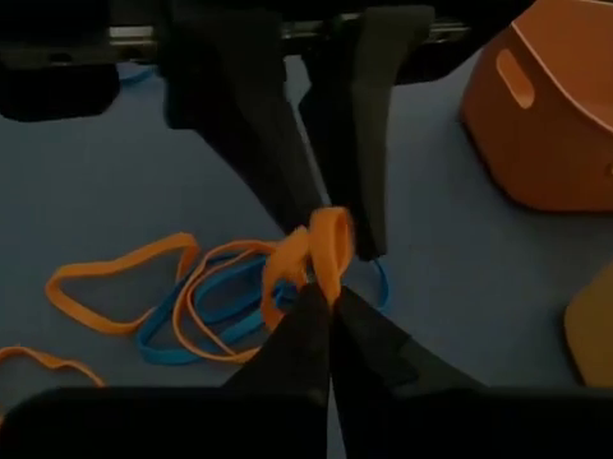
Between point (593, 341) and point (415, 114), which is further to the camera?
point (415, 114)

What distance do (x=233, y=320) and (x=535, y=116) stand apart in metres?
0.20

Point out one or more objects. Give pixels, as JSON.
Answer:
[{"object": "orange rubber band", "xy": [322, 249]}]

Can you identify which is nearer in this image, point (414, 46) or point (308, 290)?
point (308, 290)

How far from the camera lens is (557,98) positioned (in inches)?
8.81

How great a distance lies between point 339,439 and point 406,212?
136 millimetres

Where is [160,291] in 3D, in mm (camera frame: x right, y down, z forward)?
(-69, 29, 191)

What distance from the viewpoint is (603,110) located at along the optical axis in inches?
14.56

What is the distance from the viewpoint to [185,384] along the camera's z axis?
17.7 cm

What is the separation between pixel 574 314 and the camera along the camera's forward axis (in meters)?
0.22

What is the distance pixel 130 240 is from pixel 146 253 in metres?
0.03

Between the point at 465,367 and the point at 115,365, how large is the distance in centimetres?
16.2

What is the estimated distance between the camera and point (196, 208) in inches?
8.72

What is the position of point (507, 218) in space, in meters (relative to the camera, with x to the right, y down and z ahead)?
(0.129, -0.007, 0.272)

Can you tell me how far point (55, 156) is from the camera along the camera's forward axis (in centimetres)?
22.0

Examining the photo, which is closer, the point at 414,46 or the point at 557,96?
the point at 414,46

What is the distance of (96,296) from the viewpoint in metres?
0.18

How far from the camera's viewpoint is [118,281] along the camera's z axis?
0.19 m
